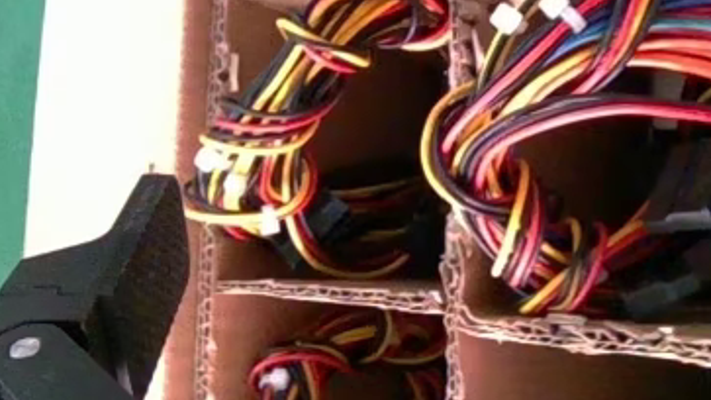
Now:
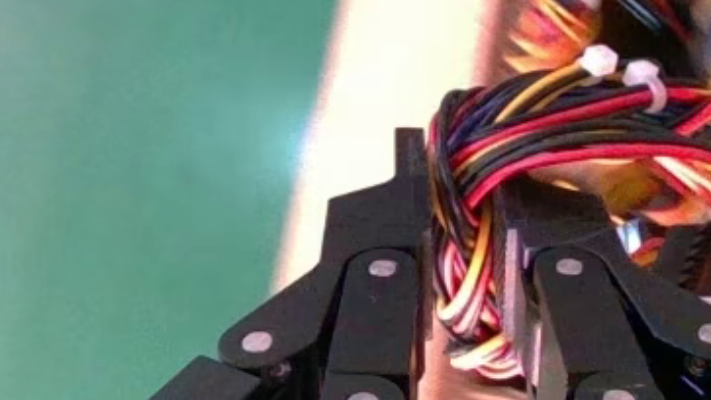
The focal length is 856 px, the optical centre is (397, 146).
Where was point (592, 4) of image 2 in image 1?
out of view
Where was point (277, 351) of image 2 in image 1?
on the gripper
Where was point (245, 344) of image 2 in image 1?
on the gripper
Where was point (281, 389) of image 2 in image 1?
on the gripper
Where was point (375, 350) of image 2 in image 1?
on the gripper
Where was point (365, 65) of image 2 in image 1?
out of view
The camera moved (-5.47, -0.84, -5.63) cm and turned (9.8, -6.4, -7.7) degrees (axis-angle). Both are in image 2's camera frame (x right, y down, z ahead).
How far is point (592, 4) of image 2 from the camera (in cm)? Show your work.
In image 1: out of view, so can't triangulate
Estimated depth ≈ 29.5 cm
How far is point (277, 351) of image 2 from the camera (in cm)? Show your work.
In image 1: it moves with the camera, so can't triangulate
Estimated depth ≈ 10.7 cm
